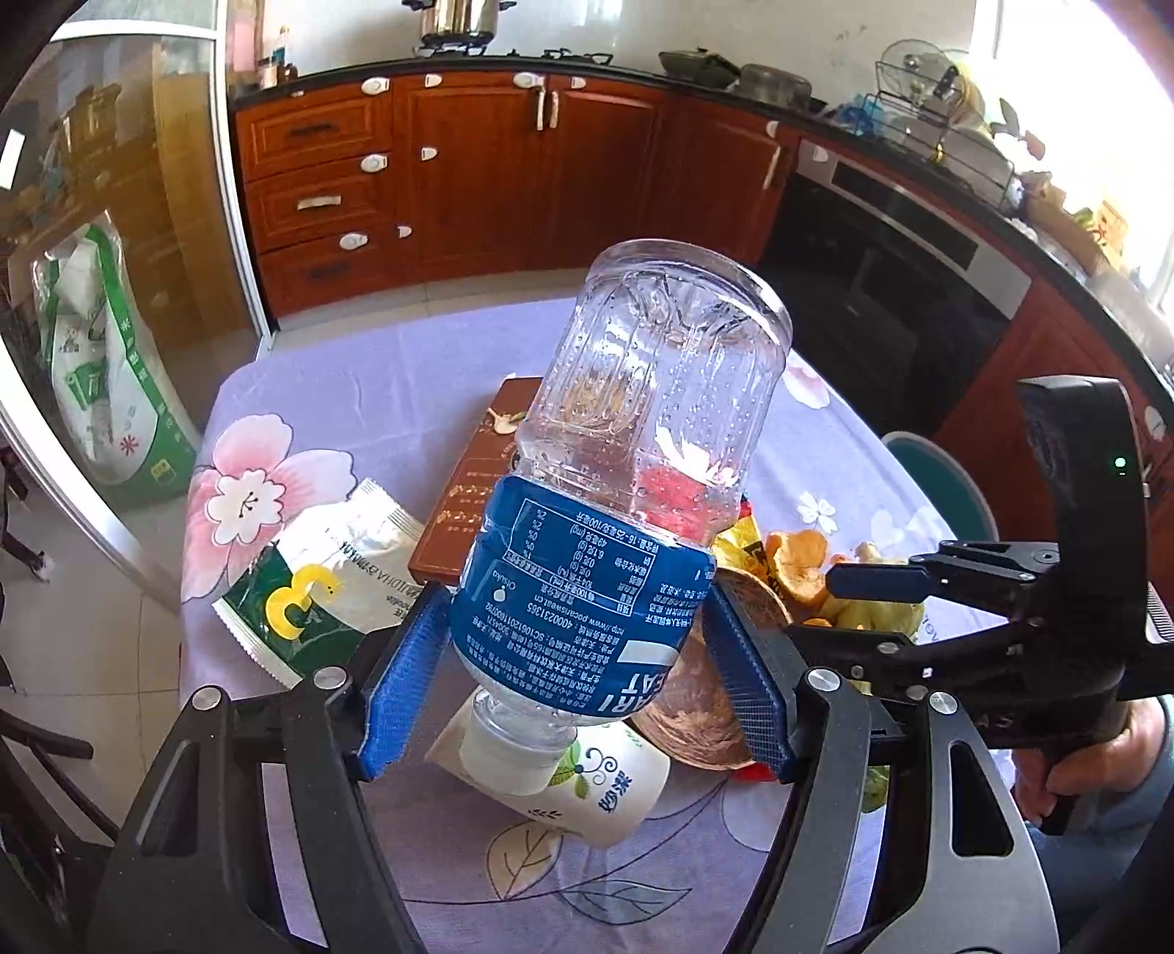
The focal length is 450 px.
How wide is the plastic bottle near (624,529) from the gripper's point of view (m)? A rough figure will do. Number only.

0.05

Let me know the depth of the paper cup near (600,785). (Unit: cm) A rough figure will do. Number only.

14

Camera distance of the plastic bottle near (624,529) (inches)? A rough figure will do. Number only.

4

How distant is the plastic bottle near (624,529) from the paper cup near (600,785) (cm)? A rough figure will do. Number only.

11

